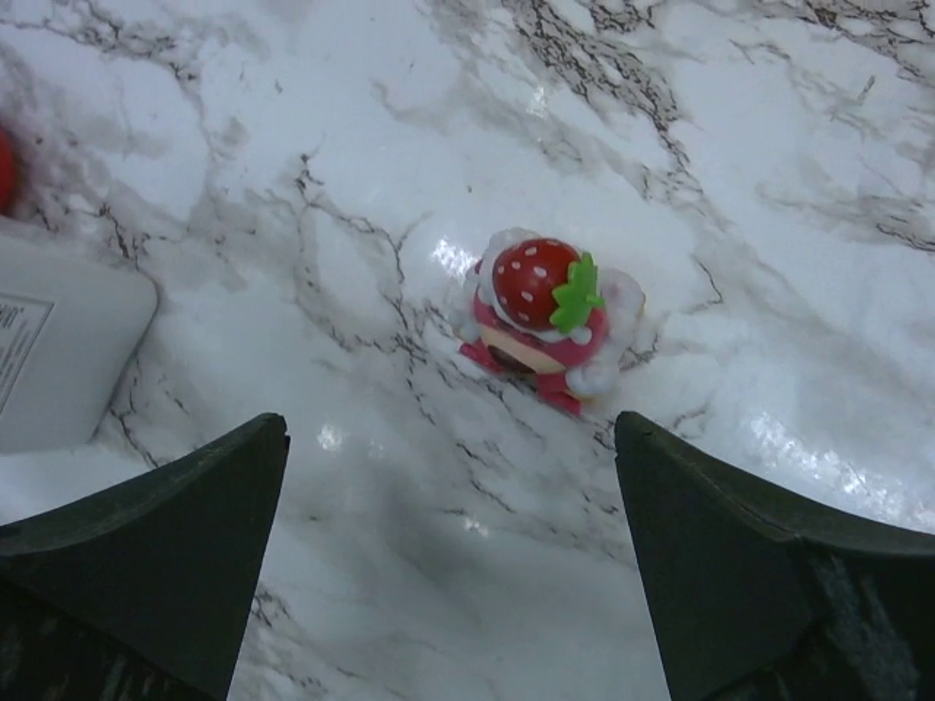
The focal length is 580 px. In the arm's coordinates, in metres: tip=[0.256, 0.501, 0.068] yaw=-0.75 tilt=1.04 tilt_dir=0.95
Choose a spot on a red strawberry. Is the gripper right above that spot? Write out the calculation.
Red strawberry: at (531, 269)
Spot straight below the gripper: (485, 432)
Error right in the image ≈ 0.025 m
Error up in the image ≈ 0.033 m
Image right, in the arm's axes = (cos(yaw), sin(yaw)) = (cos(-0.75), sin(-0.75)) = (0.732, -0.682)
Image up, in the arm's axes = (-sin(yaw), cos(yaw)) = (0.682, 0.732)
Move = error right · image right + error up · image up = 0.025 · (0.732, -0.682) + 0.033 · (0.682, 0.732) = (0.041, 0.007) m
Goal = tip + move = (0.256, 0.501) + (0.041, 0.007) = (0.297, 0.508) m
Length of the move = √(0.041² + 0.007²) = 0.042 m
Lined up (within 0.02 m)? 0.042 ≥ 0.02, so no
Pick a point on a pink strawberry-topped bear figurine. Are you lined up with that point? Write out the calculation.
Pink strawberry-topped bear figurine: at (547, 317)
Spot straight below the gripper: (485, 432)
Error right in the image ≈ 0.028 m
Error up in the image ≈ 0.024 m
Image right, in the arm's axes = (cos(yaw), sin(yaw)) = (cos(-0.75), sin(-0.75)) = (0.732, -0.682)
Image up, in the arm's axes = (-sin(yaw), cos(yaw)) = (0.682, 0.732)
Move = error right · image right + error up · image up = 0.028 · (0.732, -0.682) + 0.024 · (0.682, 0.732) = (0.037, -0.002) m
Goal = tip + move = (0.256, 0.501) + (0.037, -0.002) = (0.293, 0.499) m
Length of the move = √(0.037² + (-0.002)²) = 0.037 m
Lined up (within 0.02 m)? 0.037 ≥ 0.02, so no
